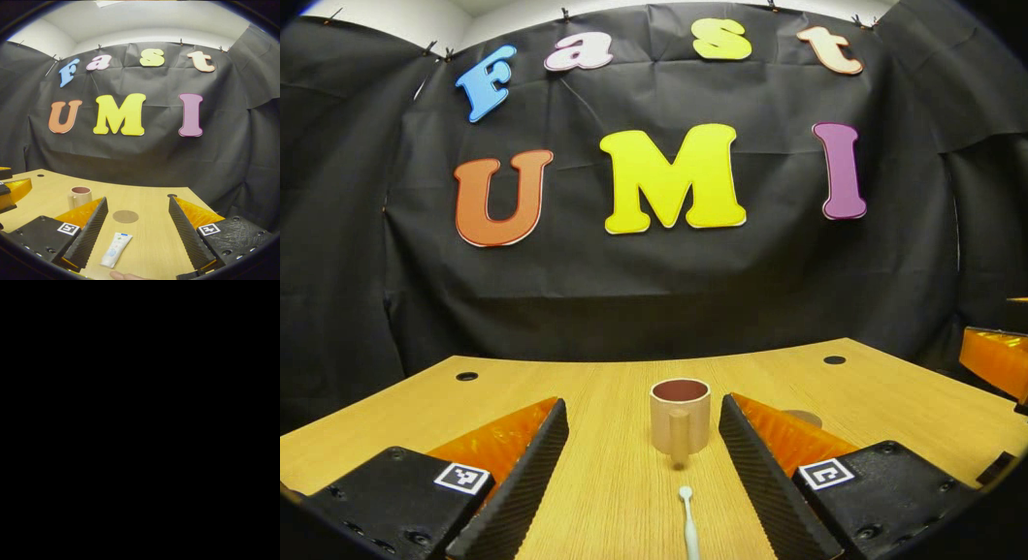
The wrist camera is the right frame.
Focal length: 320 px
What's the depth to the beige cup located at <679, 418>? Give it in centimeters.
about 28.6 centimeters

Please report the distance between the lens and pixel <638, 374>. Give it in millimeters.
about 602 millimeters

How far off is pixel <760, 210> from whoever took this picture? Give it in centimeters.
about 67.9 centimeters

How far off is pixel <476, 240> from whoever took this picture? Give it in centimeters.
about 69.6 centimeters

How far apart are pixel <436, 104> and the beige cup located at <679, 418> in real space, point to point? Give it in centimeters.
about 111.6 centimeters

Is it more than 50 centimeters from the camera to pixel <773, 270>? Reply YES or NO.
YES

